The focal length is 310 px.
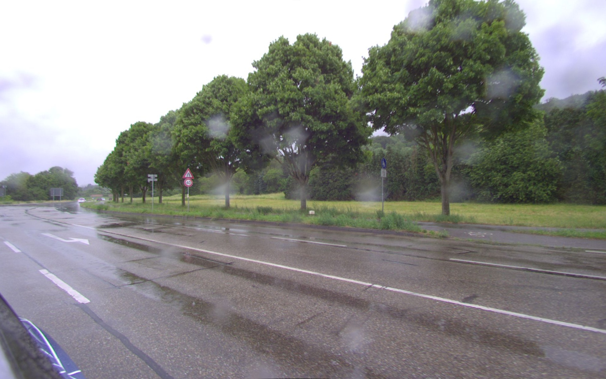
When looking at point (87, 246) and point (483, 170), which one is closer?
point (87, 246)

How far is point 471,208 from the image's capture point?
31980 millimetres

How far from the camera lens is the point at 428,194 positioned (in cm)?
4464

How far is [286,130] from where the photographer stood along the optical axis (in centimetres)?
1977

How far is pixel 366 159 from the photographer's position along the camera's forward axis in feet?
68.0

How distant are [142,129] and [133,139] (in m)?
1.94

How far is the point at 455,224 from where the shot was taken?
1447 cm

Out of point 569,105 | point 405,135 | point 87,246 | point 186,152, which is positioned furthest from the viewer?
point 569,105

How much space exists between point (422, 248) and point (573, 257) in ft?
15.4

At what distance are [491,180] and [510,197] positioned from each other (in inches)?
121

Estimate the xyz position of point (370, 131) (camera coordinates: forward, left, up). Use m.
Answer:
(21.03, -4.84, 3.66)

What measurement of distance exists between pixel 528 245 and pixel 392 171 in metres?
41.7

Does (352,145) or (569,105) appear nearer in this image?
(352,145)

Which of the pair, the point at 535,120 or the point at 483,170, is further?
the point at 483,170

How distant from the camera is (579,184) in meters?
33.1

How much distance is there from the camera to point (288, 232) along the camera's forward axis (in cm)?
1268

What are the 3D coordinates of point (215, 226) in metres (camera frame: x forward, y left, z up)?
(19.31, 5.07, -2.26)

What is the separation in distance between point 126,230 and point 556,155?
44.0 m

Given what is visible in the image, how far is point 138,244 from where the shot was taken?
9.65 metres

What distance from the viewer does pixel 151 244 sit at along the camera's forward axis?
377 inches

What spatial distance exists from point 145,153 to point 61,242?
32173 millimetres

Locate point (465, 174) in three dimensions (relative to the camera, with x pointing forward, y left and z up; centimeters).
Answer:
(4106, -2184, 176)

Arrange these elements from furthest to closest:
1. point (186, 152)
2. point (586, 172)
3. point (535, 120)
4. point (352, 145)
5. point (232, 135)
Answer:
point (586, 172) > point (186, 152) > point (232, 135) > point (352, 145) > point (535, 120)
